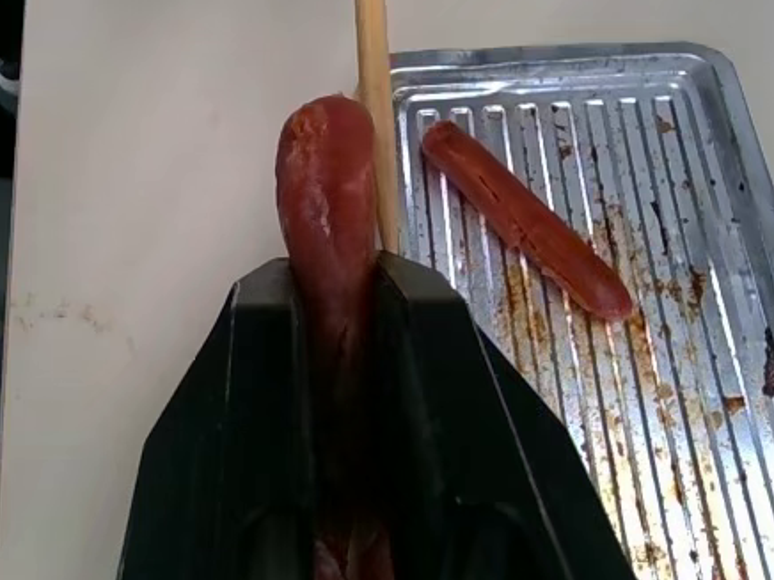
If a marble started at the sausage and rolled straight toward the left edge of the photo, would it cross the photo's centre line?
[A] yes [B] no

A

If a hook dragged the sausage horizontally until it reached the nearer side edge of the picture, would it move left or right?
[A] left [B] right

B

